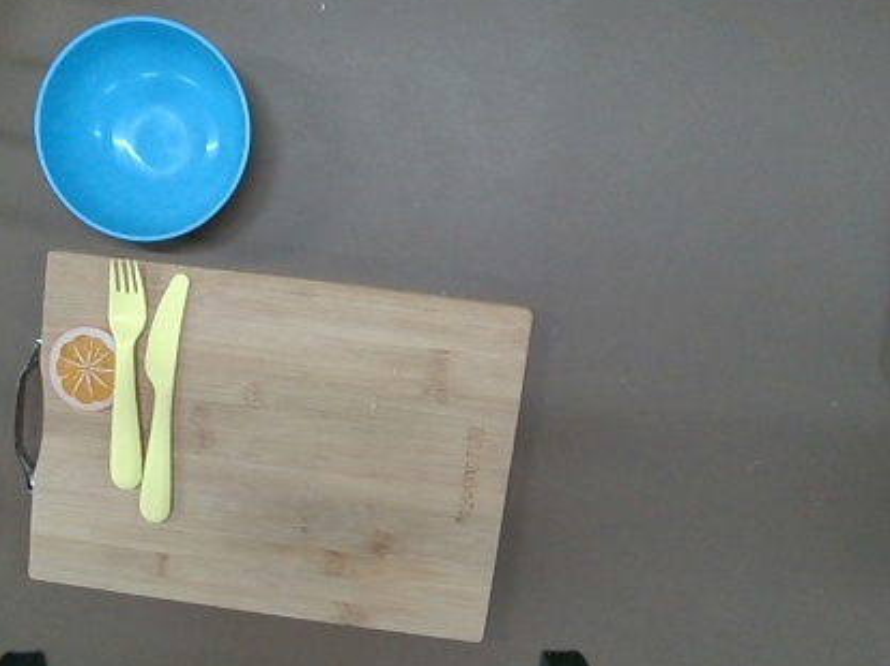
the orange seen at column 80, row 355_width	1.8 in
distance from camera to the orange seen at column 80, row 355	22.5 in
